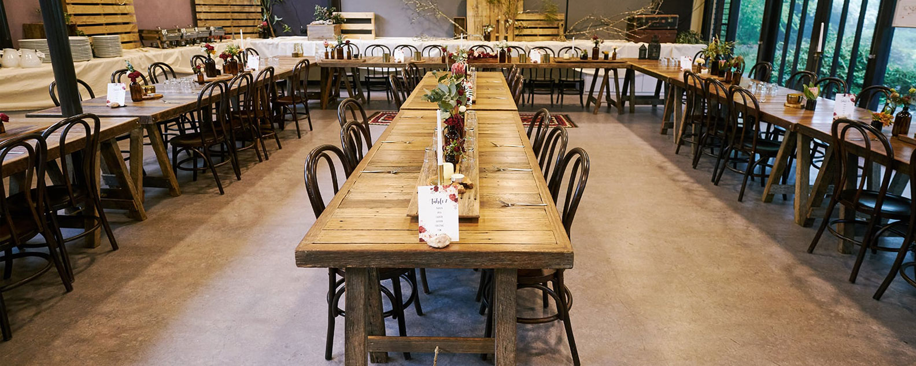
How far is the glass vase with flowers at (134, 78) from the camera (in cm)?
394.1
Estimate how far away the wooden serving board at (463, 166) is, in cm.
201.0
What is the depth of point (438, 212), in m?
1.64
